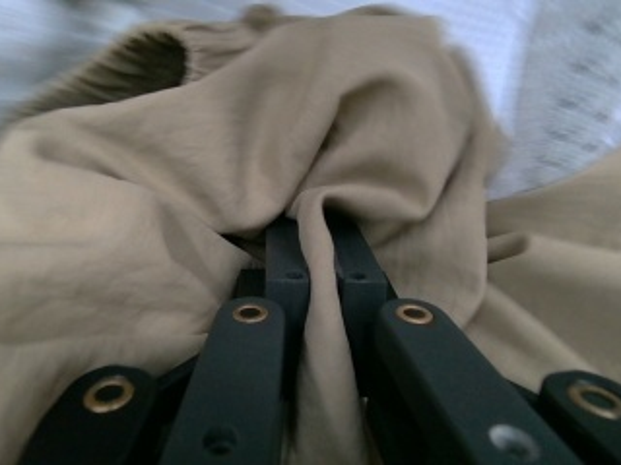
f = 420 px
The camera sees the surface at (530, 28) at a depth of 23.1 centimeters.
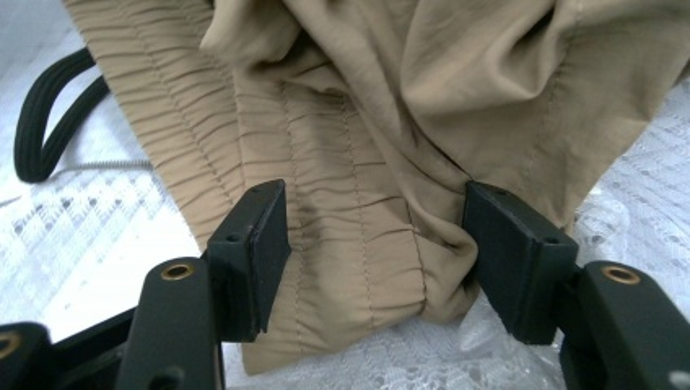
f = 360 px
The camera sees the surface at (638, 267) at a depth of 10.7 centimeters.
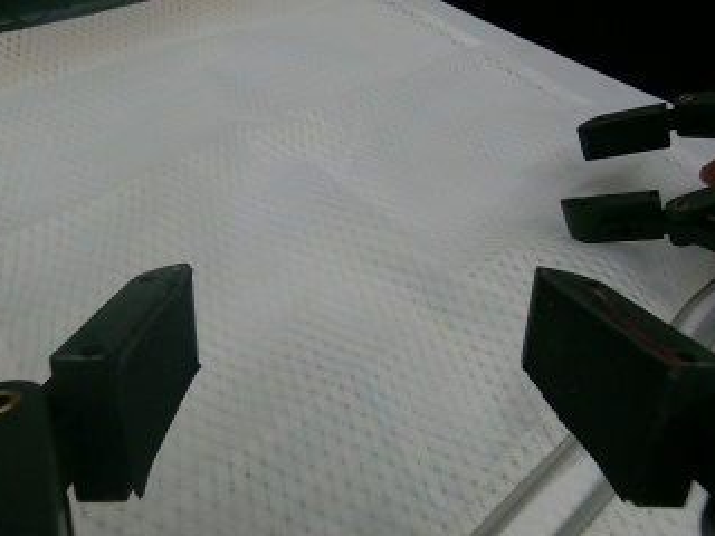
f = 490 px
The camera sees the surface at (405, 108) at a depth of 32.0 centimeters.
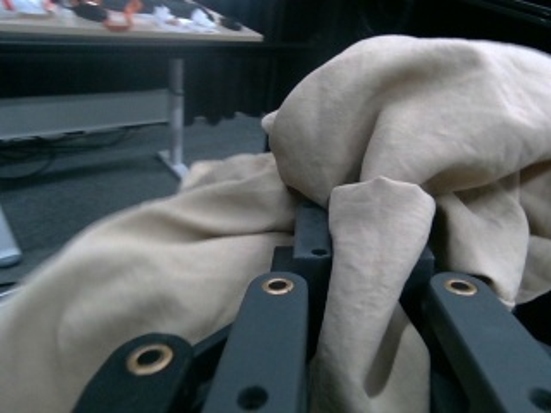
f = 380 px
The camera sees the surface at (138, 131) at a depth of 200.8 centimeters.
